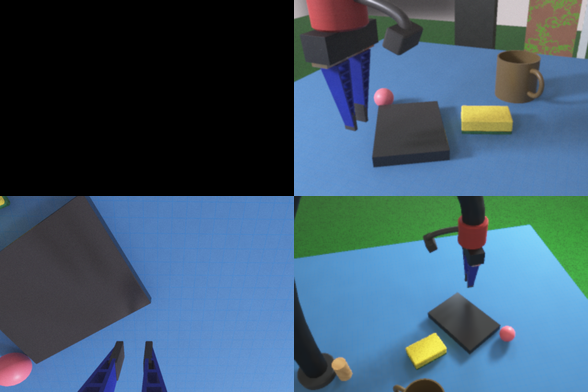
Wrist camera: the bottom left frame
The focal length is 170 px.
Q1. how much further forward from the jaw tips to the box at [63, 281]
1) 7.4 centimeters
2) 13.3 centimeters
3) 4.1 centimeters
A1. 3)

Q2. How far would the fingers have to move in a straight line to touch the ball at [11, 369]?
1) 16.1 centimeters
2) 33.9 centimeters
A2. 1)

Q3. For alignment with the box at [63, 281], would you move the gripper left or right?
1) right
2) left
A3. 2)

